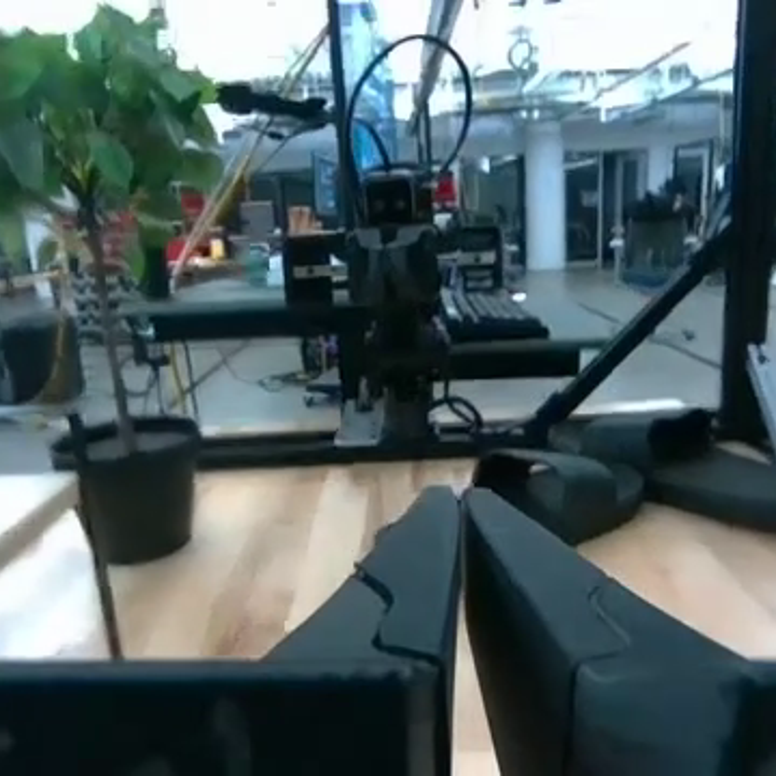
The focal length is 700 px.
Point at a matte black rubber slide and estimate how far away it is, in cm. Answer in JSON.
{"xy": [576, 494], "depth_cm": 54.0}
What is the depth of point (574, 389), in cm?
75.4
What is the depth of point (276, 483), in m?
0.715
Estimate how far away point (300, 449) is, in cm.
75.1
